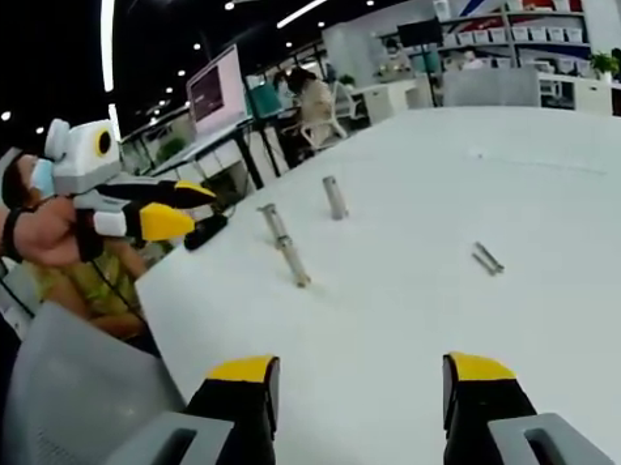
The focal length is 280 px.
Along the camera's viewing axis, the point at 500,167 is 38.5 centimetres out.
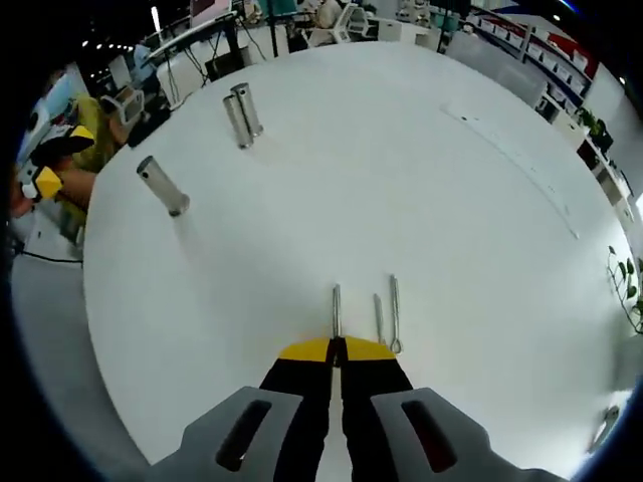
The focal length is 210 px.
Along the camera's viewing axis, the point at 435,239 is 14.9 centimetres out.
